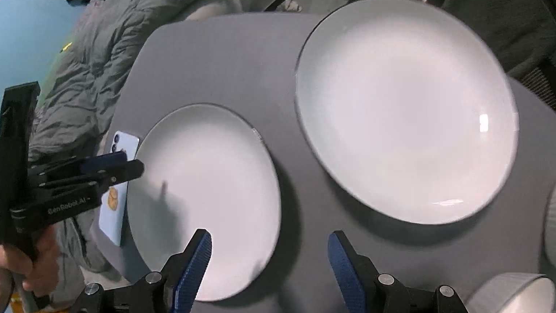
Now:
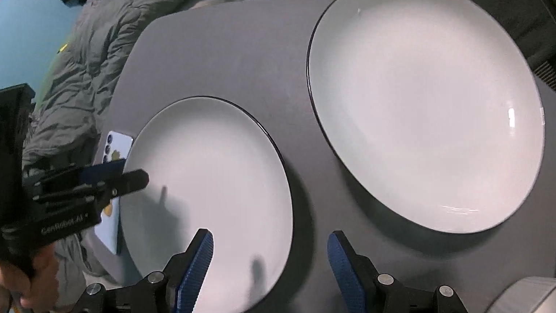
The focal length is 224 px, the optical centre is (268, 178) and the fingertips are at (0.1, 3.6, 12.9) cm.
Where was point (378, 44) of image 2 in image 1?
[362, 57]
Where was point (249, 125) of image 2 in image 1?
[246, 132]
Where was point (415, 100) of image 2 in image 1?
[396, 109]
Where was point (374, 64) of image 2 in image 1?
[358, 76]
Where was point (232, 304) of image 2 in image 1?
[227, 288]
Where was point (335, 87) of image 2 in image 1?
[321, 99]
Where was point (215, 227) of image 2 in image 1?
[213, 222]
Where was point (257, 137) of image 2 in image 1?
[252, 143]
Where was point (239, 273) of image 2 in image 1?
[235, 262]
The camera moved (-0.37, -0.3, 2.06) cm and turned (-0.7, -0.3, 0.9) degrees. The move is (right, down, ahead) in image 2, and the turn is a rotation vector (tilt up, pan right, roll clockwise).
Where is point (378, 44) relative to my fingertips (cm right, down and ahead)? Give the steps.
Match in image 1: (362, 57)
Lens distortion: too large to triangulate
Estimated depth ≈ 11.2 cm
Right of the camera ≈ 7.1 cm
Down from the camera ≈ -8.6 cm
Offset = (right, down, depth) - fingertips = (7.1, -8.6, 11.2) - (0.1, 3.6, 12.9) = (7.0, -12.2, -1.7) cm
Between the fingers? no
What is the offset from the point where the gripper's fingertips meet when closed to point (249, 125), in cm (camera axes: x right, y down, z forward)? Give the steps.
Match in image 1: (246, 132)
Lens distortion: small
Corrected for the turn = (246, 132) rotated by (0.7, 0.3, -0.9) degrees = (246, 130)
Parallax in y = 130 - 125 = 5 px, too small to triangulate
Estimated depth ≈ 13.5 cm
Right of the camera = (x - centre x) × depth / focal length = (249 - 268) × 13.5 / 224 = -1.1 cm
Down from the camera = (y - centre y) × depth / focal length = (125 - 178) × 13.5 / 224 = -3.2 cm
Offset = (right, down, depth) - fingertips = (-1.1, -3.2, 13.5) - (0.1, 3.6, 12.9) = (-1.2, -6.8, 0.6) cm
Between the fingers? no
